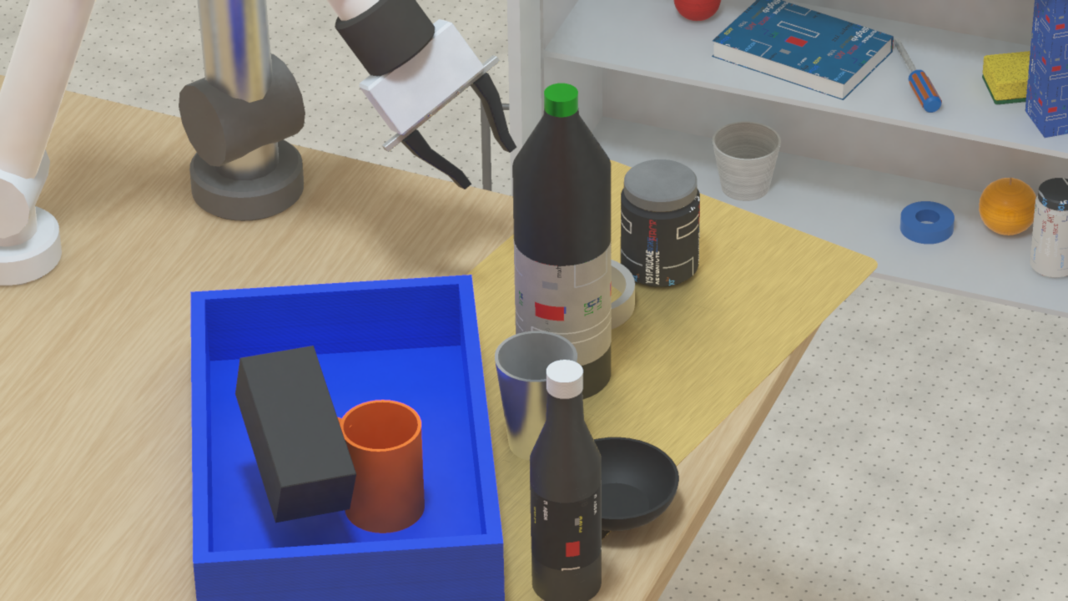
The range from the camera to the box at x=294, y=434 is 297cm.
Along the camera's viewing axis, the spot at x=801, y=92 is 439cm out.
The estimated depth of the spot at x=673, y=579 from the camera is 403cm.
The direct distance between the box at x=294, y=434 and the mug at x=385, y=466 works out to 9cm.
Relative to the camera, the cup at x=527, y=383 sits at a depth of 306cm.
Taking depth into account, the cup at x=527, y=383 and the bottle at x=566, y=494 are 19cm apart.
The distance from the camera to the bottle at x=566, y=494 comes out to 290cm.
